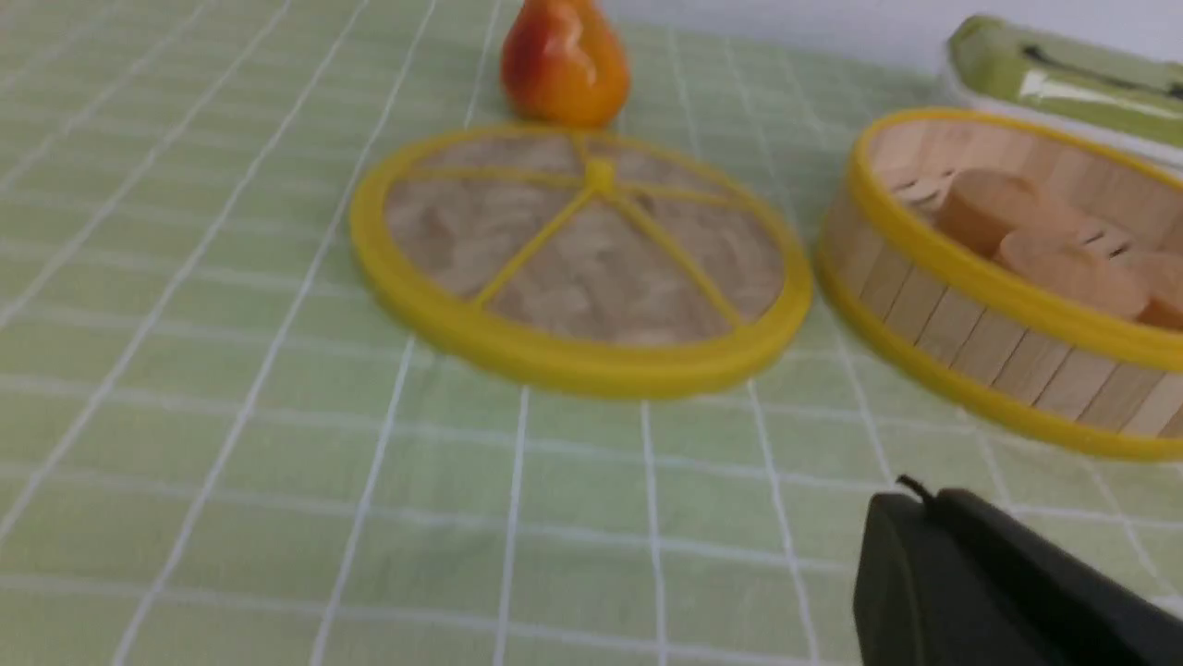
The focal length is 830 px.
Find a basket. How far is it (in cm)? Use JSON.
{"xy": [1061, 366], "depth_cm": 33.9}
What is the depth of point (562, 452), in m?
0.30
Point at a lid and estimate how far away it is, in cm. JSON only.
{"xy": [568, 252], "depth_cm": 35.6}
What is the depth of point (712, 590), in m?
0.27
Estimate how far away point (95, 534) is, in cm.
24.3
